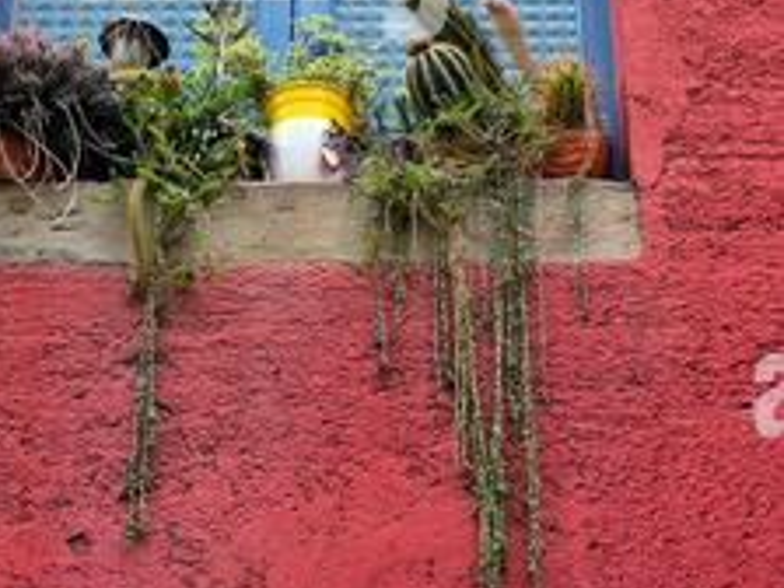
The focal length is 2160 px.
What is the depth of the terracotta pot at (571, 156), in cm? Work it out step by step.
Edge pixels: (543, 155), (607, 155)
Physical span ≈ 12.8 cm
Apparent span = 607 - 543 = 64 px
Distance = focal length × physical span / apparent span = 2160 × 12.8 / 64 = 432.0 cm
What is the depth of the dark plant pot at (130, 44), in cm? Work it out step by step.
Edge pixels: (99, 46), (170, 46)
Physical span ≈ 15.2 cm
Apparent span = 170 - 99 = 71 px
Distance = focal length × physical span / apparent span = 2160 × 15.2 / 71 = 462.4 cm
